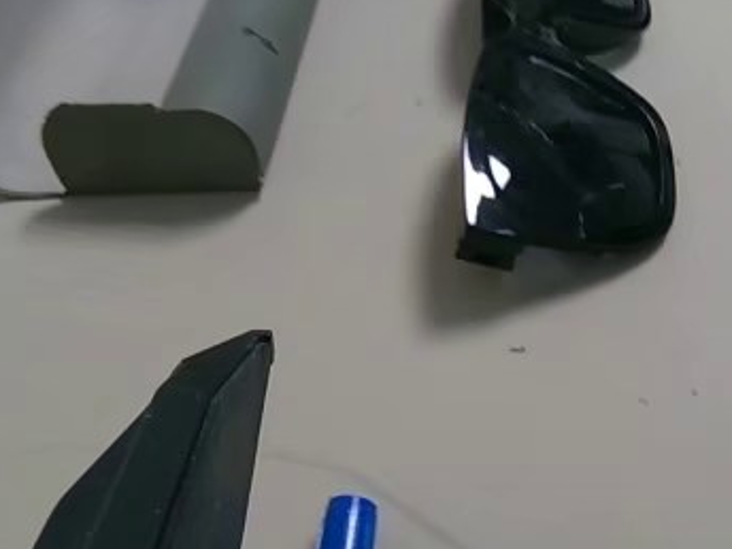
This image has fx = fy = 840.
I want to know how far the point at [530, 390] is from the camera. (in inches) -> 6.7 in
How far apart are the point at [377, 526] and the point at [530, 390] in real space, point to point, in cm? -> 4.2 cm
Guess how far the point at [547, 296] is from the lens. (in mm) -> 187 mm
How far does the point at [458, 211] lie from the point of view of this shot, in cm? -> 20.9 cm
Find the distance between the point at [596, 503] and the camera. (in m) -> 0.152 m
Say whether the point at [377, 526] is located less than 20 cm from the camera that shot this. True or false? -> true
